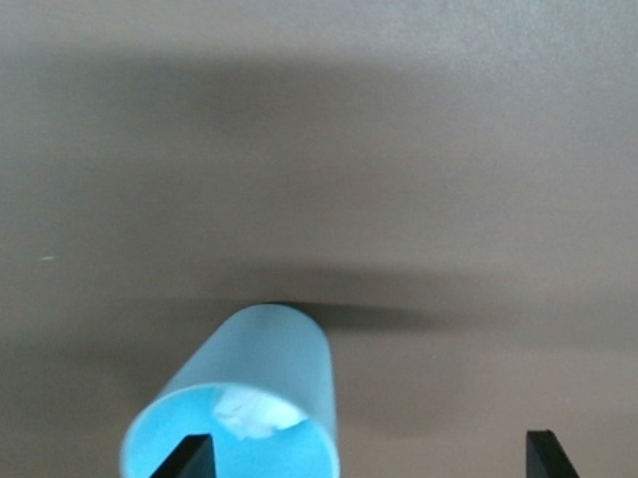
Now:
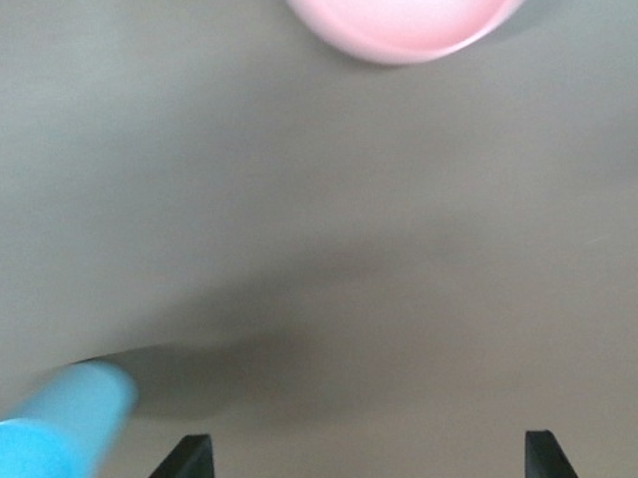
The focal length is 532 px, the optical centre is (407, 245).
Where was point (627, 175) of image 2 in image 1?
[83, 176]
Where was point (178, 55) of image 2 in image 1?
out of view
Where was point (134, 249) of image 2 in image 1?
out of view
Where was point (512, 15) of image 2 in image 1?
out of view
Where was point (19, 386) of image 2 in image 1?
out of view
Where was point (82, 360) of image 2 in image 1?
out of view
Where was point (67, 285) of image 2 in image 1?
out of view
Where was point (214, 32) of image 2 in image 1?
out of view
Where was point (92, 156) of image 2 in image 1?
out of view
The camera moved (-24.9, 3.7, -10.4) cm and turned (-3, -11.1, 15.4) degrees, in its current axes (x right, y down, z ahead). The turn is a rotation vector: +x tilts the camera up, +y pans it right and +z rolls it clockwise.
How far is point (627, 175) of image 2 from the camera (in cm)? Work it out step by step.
Match in image 1: (83, 176)
Lens distortion: small
With the camera's turn undone = (83, 176) rotated by (3, 11.1, -15.4) degrees = (200, 223)
Disparity in x = 200 - 627 = -427 px
Pixels from centre = 200 - 407 = -207 px
Depth = (focal length * move right - pixels from centre * move ahead) / disparity = (532 * (-24.9) - (-207) * (-10.4)) / (-427) = (-13246.8 - 2152.8) / (-427) = -15399.6 / (-427) = 36.1 cm
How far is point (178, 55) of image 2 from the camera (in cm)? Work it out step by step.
Match in image 1: out of view, so can't triangulate
Depth ≈ 33.4 cm
